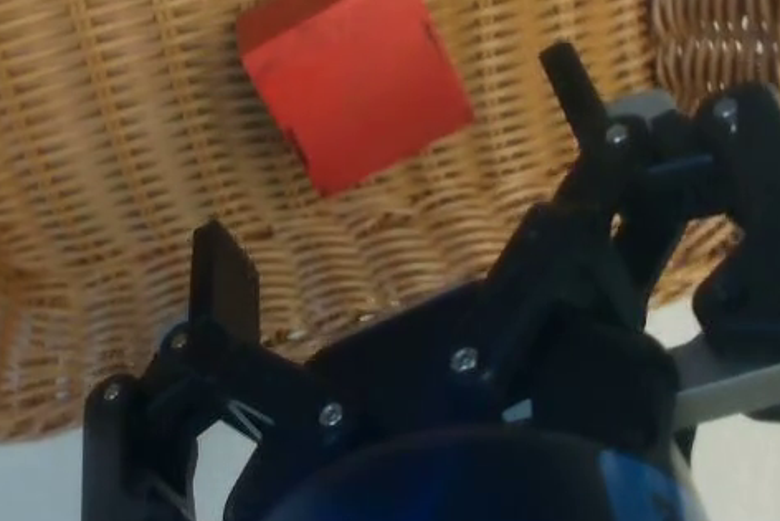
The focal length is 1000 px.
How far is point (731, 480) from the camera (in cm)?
43.4
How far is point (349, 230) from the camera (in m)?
0.348
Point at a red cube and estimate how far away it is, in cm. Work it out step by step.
Pixel: (352, 73)
Opposite edges: (271, 112), (431, 26)
Size in pixels = sqrt((431 - 271)^2 + (112 - 26)^2) = 182 px
Physical size: about 5.0 cm
Depth = focal length * physical size / size in pixels = 1000 * 5.0 / 182 = 27.5 cm
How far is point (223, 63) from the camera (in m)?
0.328
